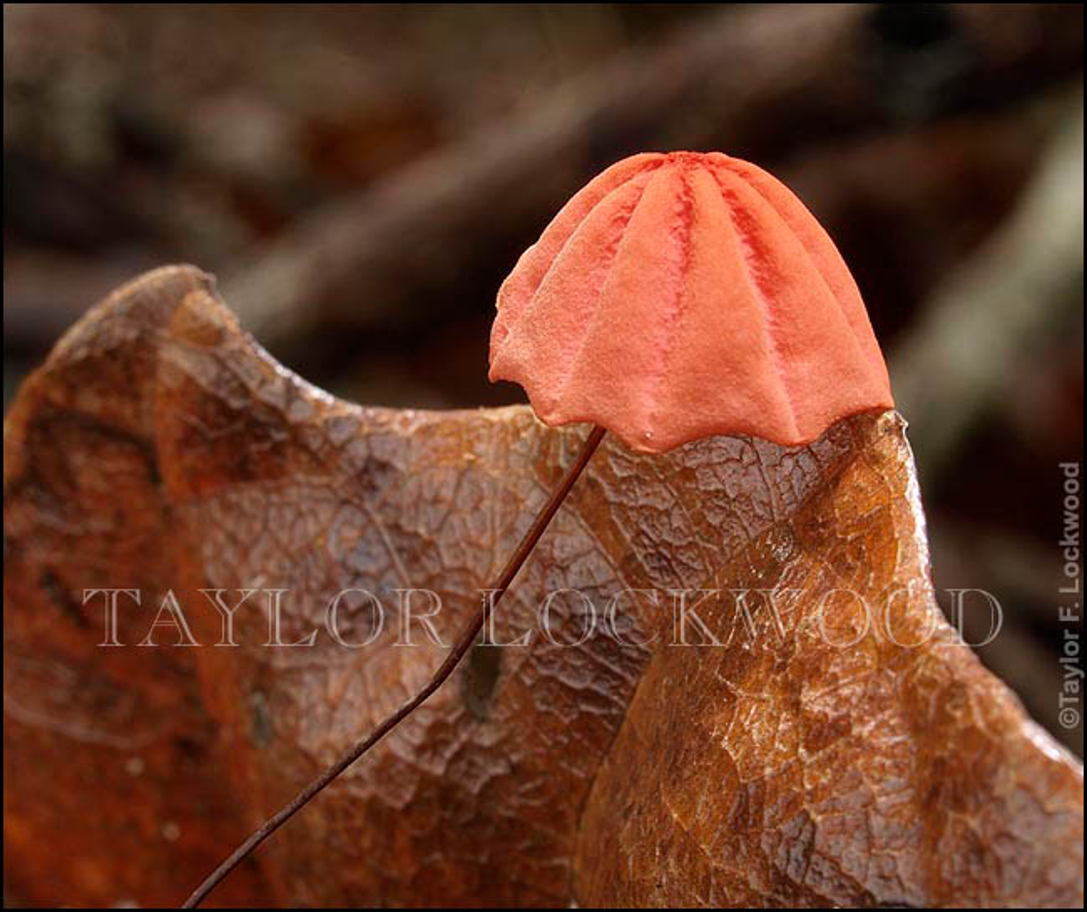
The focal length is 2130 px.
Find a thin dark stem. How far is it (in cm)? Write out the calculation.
Location: (417, 698)
Opposite edges: (196, 906), (601, 427)
Size in the image = √((601 - 196)² + (906 - 427)²) = 627 px
Real size ≈ 2.4 cm
Distance = focal length · real size / size in the image = 2130 · 2.4 / 627 = 8.2 cm
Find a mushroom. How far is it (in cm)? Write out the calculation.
Location: (666, 340)
Opposite edges: (191, 902), (793, 199)
Size in the image = √((793 - 191)² + (902 - 199)²) = 926 px
Real size ≈ 3.5 cm
Distance = focal length · real size / size in the image = 2130 · 3.5 / 926 = 8.1 cm
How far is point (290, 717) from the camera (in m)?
0.099
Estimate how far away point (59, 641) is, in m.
0.107
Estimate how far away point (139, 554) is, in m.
0.104
